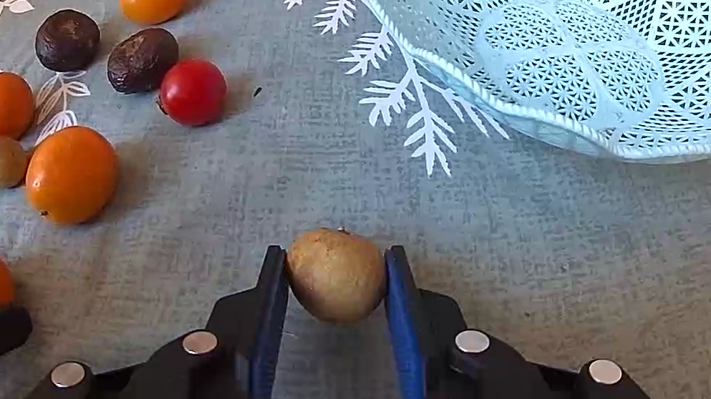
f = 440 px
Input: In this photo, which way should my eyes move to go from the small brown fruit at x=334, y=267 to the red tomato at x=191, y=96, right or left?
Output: Left.
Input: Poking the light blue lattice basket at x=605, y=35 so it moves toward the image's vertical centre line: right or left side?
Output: Right.
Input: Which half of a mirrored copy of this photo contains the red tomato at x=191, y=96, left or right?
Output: Right.
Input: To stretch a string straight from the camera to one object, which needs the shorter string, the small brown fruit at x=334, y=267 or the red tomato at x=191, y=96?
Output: The small brown fruit.
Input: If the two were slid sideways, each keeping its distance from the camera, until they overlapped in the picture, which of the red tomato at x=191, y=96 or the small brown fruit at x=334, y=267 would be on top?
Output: The small brown fruit.
